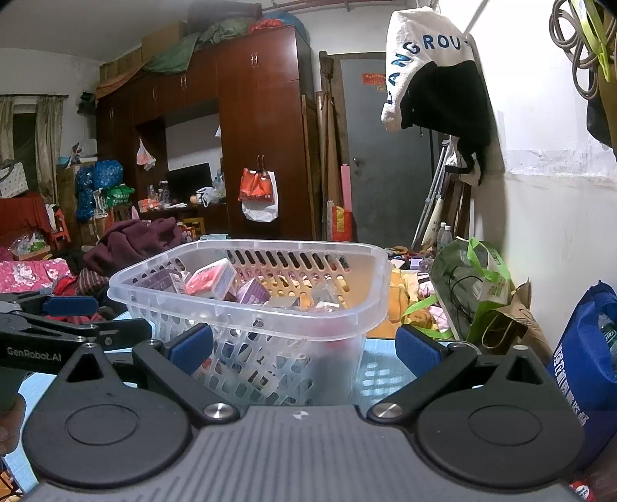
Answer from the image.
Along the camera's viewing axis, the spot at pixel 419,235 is one hundred seventy-two centimetres out.
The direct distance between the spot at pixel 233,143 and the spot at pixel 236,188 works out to forty-one centimetres.
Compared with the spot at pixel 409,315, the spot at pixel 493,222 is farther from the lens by twenty-four centimetres.
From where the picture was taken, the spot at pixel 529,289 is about seventy-one centimetres away.
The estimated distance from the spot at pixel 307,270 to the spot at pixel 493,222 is one hundred six centimetres.
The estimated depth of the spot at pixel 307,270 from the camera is thirty-seven centimetres.
